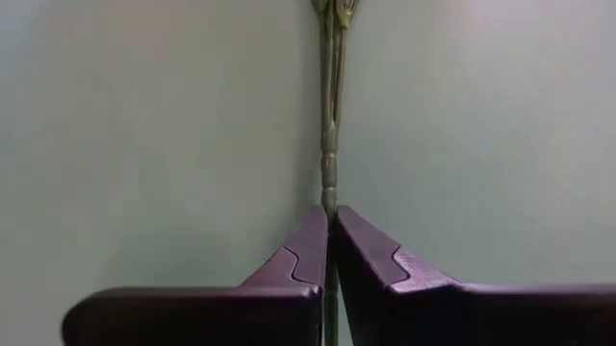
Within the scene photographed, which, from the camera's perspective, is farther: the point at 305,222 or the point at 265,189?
the point at 265,189

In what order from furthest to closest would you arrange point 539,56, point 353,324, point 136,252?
point 539,56 → point 136,252 → point 353,324

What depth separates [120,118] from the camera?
124 mm

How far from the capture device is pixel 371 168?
4.89 inches

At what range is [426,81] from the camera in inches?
5.20

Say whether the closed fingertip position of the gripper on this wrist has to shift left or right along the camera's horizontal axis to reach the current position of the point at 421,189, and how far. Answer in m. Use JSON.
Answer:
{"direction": "right", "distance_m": 0.035}

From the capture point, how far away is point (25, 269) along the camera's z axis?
0.366ft

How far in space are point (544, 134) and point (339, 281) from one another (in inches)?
4.26

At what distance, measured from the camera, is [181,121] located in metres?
0.125

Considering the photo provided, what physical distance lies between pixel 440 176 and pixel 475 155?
0.059 ft

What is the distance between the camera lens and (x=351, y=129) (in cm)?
12.7

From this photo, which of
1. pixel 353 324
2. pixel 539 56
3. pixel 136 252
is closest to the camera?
pixel 353 324

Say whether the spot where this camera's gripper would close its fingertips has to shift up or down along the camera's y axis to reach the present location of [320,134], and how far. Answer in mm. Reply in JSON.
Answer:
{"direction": "up", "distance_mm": 33}

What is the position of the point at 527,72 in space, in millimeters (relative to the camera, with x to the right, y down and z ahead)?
(97, -42, 135)

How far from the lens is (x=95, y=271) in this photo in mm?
113

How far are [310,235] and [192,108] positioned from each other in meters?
0.078

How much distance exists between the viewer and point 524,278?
0.119 meters

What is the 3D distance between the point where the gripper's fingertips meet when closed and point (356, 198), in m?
0.017

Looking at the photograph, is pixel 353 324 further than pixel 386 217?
No

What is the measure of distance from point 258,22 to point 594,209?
159mm

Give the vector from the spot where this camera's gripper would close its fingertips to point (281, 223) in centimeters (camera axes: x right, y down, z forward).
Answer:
(-2.0, 0.2, 1.0)

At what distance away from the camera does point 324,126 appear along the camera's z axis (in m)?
0.117

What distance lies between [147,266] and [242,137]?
0.195 ft

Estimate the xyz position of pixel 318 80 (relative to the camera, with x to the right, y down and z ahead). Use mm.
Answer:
(5, -37, 130)

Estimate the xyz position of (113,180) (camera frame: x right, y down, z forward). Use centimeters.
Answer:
(-7.5, 0.4, 11.9)

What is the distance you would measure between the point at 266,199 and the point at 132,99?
0.068 meters
